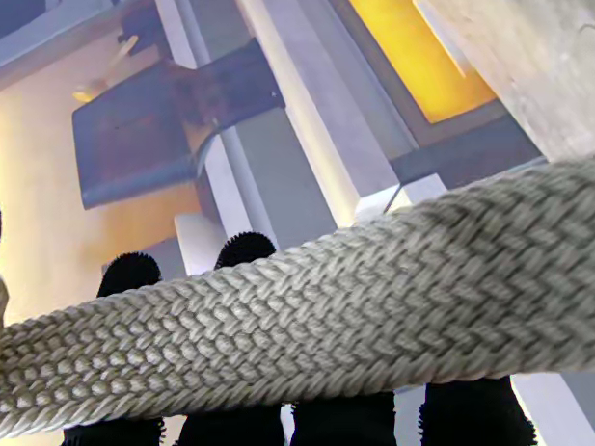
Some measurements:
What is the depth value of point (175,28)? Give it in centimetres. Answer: 66.6 cm
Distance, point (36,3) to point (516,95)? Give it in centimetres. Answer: 72.1 cm
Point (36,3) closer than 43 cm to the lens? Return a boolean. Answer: false
